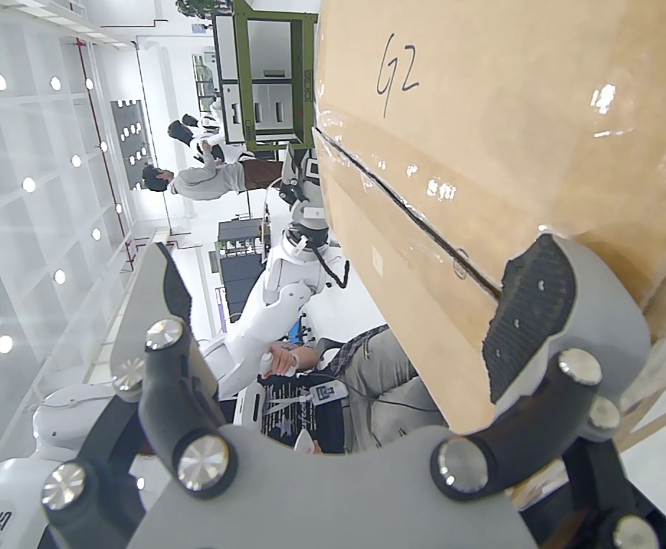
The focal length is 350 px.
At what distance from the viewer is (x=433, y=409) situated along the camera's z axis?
892mm

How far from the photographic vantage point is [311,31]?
4.914 feet

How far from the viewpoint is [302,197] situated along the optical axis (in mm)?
465

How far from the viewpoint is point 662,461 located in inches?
9.50

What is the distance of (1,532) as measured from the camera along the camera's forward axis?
1.130 feet
